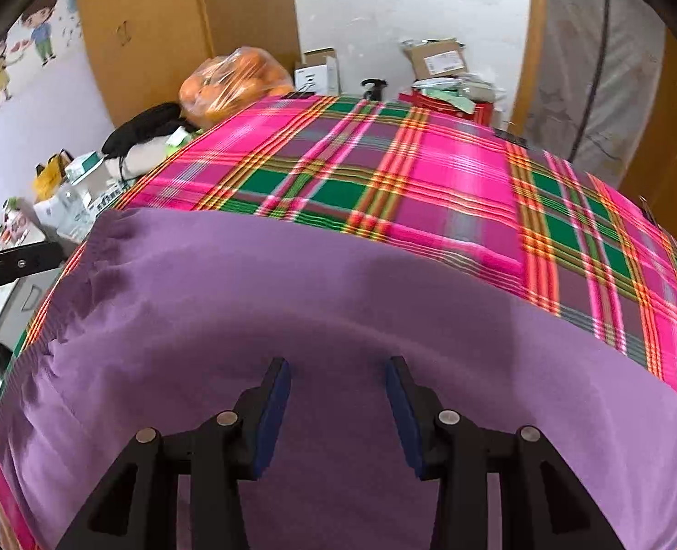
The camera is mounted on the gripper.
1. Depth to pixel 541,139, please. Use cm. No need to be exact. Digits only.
106
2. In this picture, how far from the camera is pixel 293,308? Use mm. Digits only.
143
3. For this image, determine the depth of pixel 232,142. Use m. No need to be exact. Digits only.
0.31
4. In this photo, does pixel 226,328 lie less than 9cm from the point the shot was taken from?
Nope.
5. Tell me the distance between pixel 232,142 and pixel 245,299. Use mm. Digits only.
253
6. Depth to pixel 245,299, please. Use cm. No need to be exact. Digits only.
15
